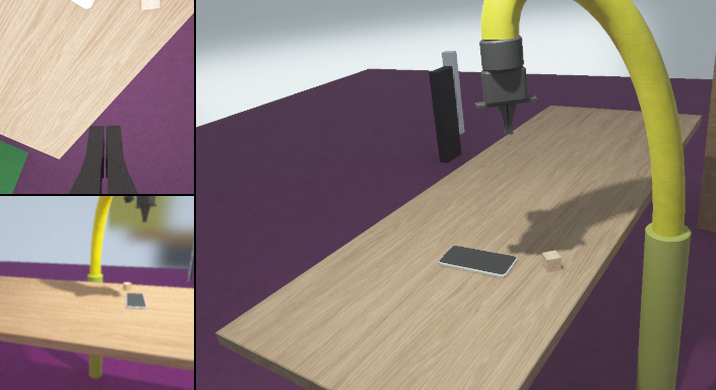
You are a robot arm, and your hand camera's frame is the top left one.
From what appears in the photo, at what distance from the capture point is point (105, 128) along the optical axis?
4.820ft

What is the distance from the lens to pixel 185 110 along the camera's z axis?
4.460ft

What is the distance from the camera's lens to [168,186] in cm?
187.1

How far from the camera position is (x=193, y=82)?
1.227 meters

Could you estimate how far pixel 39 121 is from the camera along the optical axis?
0.497m

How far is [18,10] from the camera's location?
34.9 centimetres

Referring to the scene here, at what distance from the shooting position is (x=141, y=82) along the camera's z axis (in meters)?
1.242

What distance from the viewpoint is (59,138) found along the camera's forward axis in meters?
0.529
